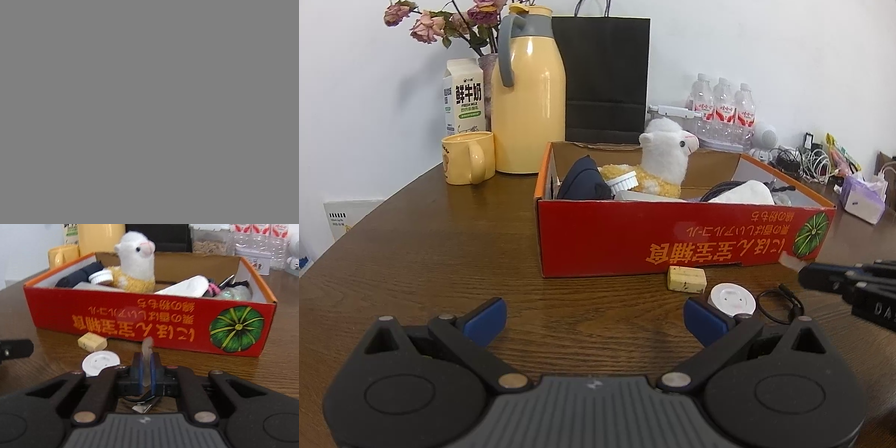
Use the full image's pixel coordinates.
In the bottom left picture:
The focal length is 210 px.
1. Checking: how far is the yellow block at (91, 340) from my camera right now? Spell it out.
Twenty-four centimetres
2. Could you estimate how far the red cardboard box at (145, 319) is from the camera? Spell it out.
Twenty-two centimetres
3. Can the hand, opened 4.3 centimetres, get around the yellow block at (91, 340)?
Yes
